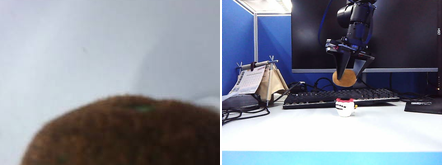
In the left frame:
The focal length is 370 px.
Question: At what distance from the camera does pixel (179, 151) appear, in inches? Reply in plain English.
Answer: From the viewpoint of this photo, pixel (179, 151) is 2.8in away.

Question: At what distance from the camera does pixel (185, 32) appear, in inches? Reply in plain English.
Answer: From the viewpoint of this photo, pixel (185, 32) is 7.3in away.

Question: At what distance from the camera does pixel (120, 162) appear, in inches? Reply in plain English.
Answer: From the viewpoint of this photo, pixel (120, 162) is 2.7in away.

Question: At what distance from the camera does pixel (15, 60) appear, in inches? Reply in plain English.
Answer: From the viewpoint of this photo, pixel (15, 60) is 8.5in away.

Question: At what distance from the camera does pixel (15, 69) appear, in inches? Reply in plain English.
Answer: From the viewpoint of this photo, pixel (15, 69) is 8.5in away.

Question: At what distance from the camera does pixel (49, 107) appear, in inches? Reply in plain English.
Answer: From the viewpoint of this photo, pixel (49, 107) is 8.4in away.

